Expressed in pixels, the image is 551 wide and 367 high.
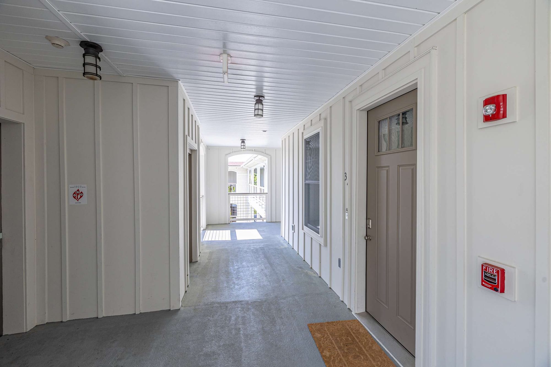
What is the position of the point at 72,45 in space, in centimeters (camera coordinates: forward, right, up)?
(209, -162, 110)

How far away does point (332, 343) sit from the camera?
233 centimetres

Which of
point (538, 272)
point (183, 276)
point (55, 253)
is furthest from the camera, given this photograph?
point (183, 276)

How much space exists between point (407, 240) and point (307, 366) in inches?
50.7

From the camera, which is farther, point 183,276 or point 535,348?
point 183,276

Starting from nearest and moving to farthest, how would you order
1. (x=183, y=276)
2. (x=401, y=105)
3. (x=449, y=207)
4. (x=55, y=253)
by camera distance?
(x=449, y=207)
(x=401, y=105)
(x=55, y=253)
(x=183, y=276)

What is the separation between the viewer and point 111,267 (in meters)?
2.77

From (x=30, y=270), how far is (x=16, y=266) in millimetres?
120

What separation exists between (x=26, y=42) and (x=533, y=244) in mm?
3539

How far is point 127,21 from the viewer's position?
177cm

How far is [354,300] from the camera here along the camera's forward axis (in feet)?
9.38

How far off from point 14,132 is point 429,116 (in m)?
3.53

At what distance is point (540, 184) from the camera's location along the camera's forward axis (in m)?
1.17

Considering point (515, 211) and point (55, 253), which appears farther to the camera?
point (55, 253)

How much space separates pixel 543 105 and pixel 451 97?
1.69 feet

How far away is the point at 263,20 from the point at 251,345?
8.53ft

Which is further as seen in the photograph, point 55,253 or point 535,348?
point 55,253

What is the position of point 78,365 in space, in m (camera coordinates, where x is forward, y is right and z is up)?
(2.09, -1.57, -1.45)

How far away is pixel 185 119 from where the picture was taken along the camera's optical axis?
331 cm

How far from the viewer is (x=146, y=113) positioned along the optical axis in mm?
2838

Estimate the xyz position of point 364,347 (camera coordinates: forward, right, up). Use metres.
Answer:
(2.28, 0.77, -1.42)

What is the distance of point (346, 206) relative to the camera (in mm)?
2973

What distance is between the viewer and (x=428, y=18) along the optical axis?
68.2 inches
